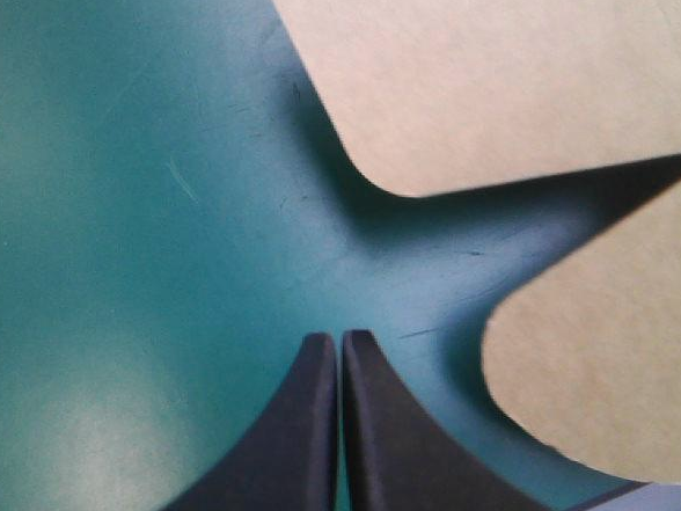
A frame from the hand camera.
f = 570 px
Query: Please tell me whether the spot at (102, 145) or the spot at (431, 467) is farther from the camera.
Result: The spot at (102, 145)
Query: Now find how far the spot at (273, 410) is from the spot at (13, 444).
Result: 149 millimetres
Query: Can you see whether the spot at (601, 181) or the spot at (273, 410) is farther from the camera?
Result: The spot at (601, 181)
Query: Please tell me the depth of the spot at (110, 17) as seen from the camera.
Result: 214 millimetres
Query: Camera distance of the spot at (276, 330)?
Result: 197 millimetres
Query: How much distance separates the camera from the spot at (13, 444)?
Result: 193 millimetres
